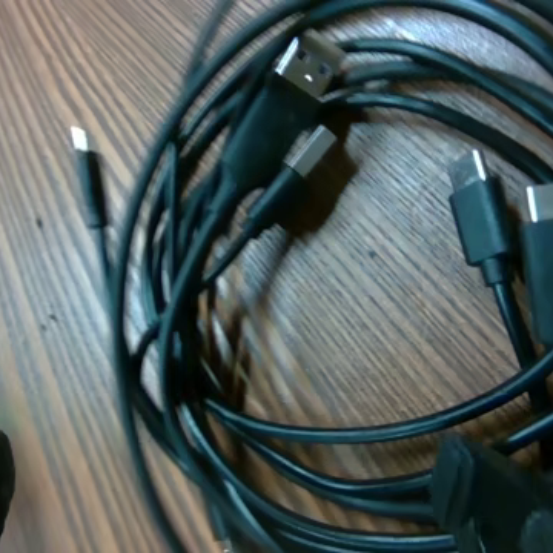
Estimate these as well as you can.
Tell me whether the jaws would still fall short of the black USB plug at pixel (x=283, y=114) once pushed 0.023 metres along their axis. Return JSON. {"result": true}
Sideways, where's the black USB plug at pixel (x=283, y=114) compared to the fingertips (m)? Return JSON. Use signs: + is right. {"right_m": 0.012}
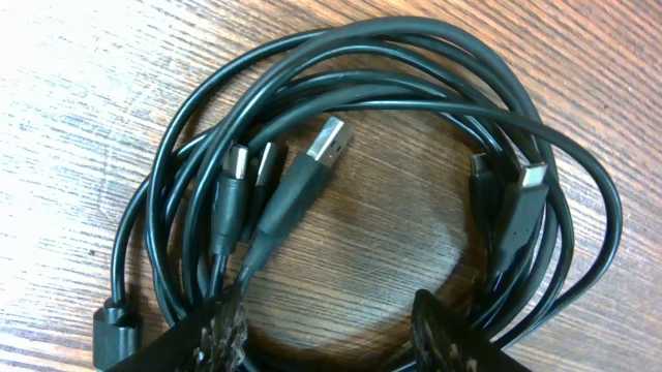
Tell me whether the jaws would still fall short of the black USB plug at pixel (x=306, y=177) once pushed 0.03 metres along their axis. Return JSON. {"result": false}
Sideways, where's the black USB plug at pixel (x=306, y=177) compared to the fingertips (m)? Return JSON. Count right as positive. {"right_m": -0.006}
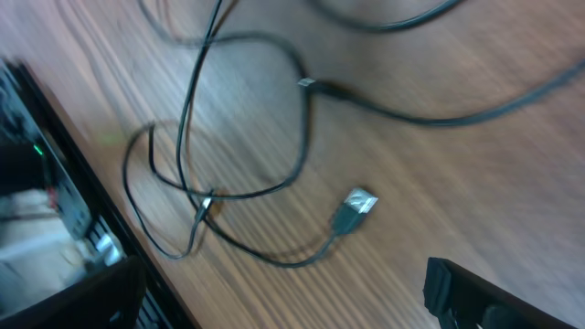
Tell me whether the jaws would still fall short of the black USB plug at pixel (x=354, y=209) once pushed 0.054 metres along their axis. Return JSON. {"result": true}
Sideways, where's the black USB plug at pixel (x=354, y=209) compared to the fingertips (m)? Return JSON. Count right as positive. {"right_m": 0.039}
